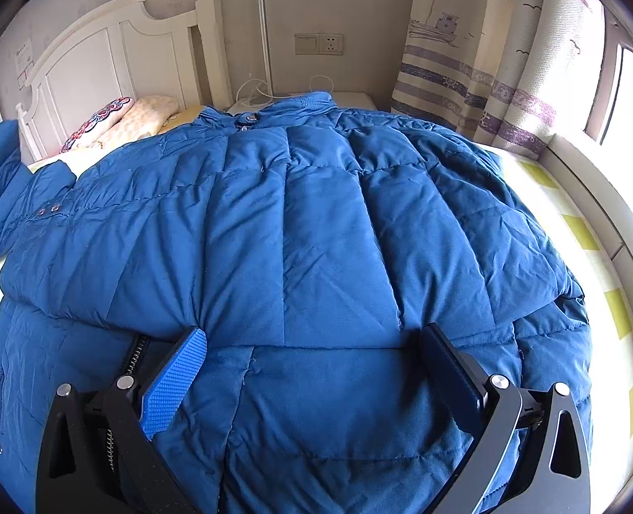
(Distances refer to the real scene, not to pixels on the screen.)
If I drew a straight line from point (471, 386) to point (229, 340), how long would it be? Somewhere around 9.4cm.
how far away is point (406, 270) from the camera in this shot Looks like 11.6cm.
Say which is more distant from the camera: point (471, 386) or point (430, 334). Point (430, 334) is further away.
Point (456, 253) — depth? The depth is 11.6cm.
Estimate the camera's range to point (97, 321). Approximately 10.1cm.
What's the depth to point (229, 340)? Looks like 10.0cm.
Point (477, 300) — depth? Roughly 10.5cm.
Find the real distance, not the image one, between point (477, 300) and point (430, 334). Roughly 3.7cm.
